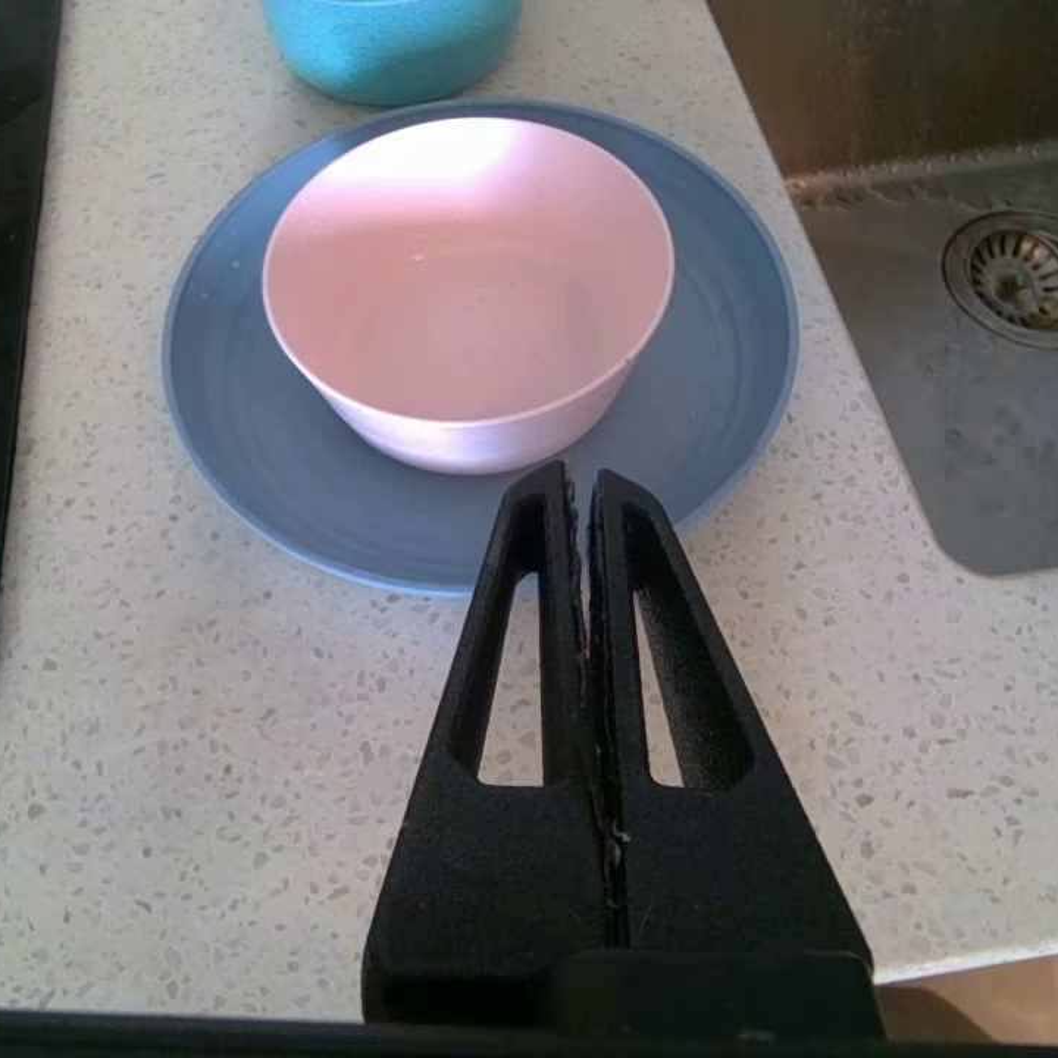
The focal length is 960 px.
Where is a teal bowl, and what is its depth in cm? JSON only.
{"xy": [387, 53], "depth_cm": 34.1}
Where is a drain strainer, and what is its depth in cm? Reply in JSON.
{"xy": [1033, 266], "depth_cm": 59.5}
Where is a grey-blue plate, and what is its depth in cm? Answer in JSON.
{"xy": [379, 519], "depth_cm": 26.5}
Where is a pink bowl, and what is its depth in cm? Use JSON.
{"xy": [470, 262], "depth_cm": 30.5}
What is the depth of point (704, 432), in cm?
27.7
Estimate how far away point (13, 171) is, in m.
0.371
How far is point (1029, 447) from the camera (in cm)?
53.2
